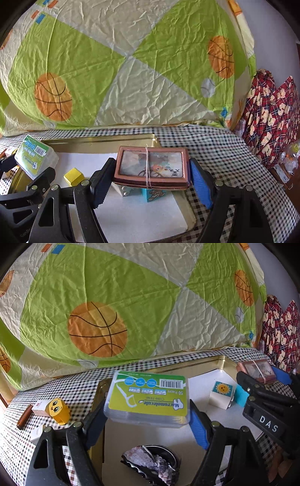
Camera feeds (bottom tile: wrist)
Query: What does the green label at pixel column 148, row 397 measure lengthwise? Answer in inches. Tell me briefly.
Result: Maybe 2.7 inches.
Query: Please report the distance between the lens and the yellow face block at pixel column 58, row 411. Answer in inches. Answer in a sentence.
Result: That's 6.7 inches.
